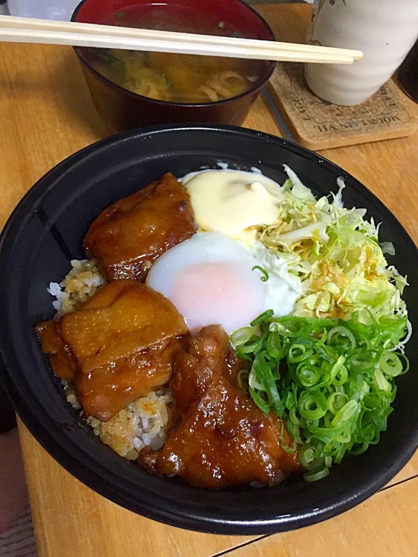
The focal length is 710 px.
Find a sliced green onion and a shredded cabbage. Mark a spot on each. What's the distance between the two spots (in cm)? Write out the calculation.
Sliced green onion: at (323, 381), depth ≈ 29.6 cm
Shredded cabbage: at (330, 257), depth ≈ 34.4 cm
Difference across the image ≈ 5.4 cm
Depth difference = 34.4 - 29.6 = 4.8 cm
Distance = √(difference across the image² + depth difference²) = √(5.4² + 4.8²) = 7.2 cm
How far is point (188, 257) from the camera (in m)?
0.330
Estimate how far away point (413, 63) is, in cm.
46.7
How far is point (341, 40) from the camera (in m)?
0.390
